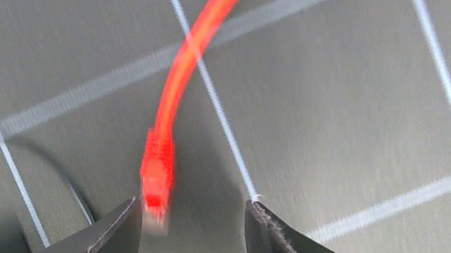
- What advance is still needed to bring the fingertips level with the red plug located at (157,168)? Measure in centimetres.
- about 1.7 centimetres
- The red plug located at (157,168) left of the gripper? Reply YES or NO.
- YES
